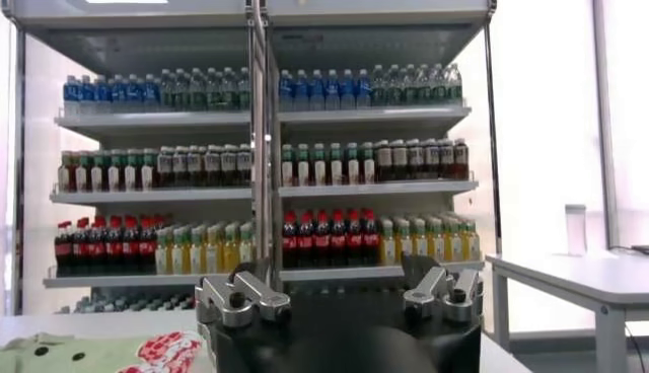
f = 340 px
> Guess how far the point at 538,248 is from the lens. (Unit: m)
2.05 m.
> Depth of the point at 187,75 from the viewer in m?
1.53 m.
> So how far away from us is the point at 57,245 in this picture in m?
1.41 m.
> What distance separates the point at 307,99 from the camera in m?
1.55 m.
> what's the real distance the point at 538,248 to the point at 307,99
(Unit: m)
1.67 m.
> What is the distance between the camera and the point at 182,293 in m?
1.62 m.
